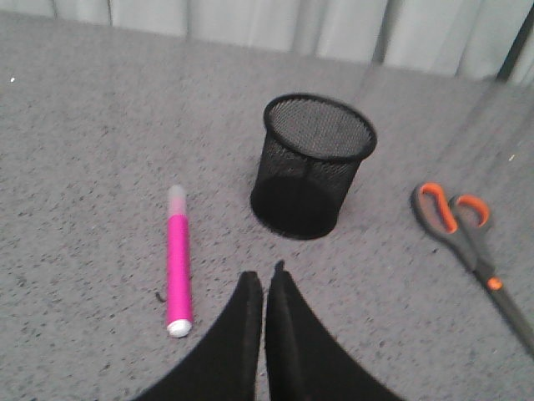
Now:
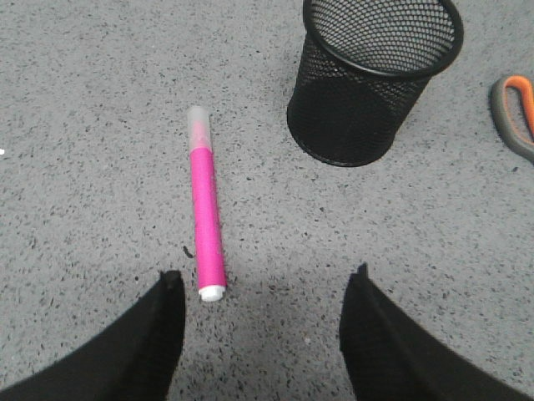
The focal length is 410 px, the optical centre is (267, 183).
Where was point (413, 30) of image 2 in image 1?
[344, 136]
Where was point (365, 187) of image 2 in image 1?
[314, 256]
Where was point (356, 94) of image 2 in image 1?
[304, 171]
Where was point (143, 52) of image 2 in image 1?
[135, 147]
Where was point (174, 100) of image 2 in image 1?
[158, 182]
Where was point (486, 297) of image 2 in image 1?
[416, 347]
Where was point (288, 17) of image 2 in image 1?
[253, 134]
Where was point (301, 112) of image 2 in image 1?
[262, 192]
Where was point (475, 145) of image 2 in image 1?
[402, 231]
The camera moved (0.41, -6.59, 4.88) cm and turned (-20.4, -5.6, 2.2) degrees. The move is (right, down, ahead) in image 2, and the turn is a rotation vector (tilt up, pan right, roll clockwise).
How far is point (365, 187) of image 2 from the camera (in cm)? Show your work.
Match in image 1: (314, 256)
Lens distortion: small
Corrected for the turn = (314, 256) rotated by (20.4, 5.6, -2.2) degrees = (356, 106)
Parallax in y = 106 - 187 = -81 px
Pixels from centre = 106 - 183 = -77 px
Depth = (focal length × move down - pixels from centre × move ahead) / parallax = (410 × (-6.59) - (-77) × 4.88) / (-81) = (-2701.9 - (-375.76)) / (-81) = -2326.14 / (-81) = 28.7 cm
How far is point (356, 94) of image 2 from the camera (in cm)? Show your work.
Match in image 1: (304, 171)
Lens distortion: small
Corrected for the turn = (304, 171) rotated by (20.4, 5.6, -2.2) degrees = (346, 13)
Parallax in y = 13 - 94 = -81 px
Pixels from centre = 13 - 183 = -170 px
Depth = (focal length × move down - pixels from centre × move ahead) / parallax = (410 × (-6.59) - (-170) × 4.88) / (-81) = (-2701.9 - (-829.6)) / (-81) = -1872.3 / (-81) = 23.1 cm
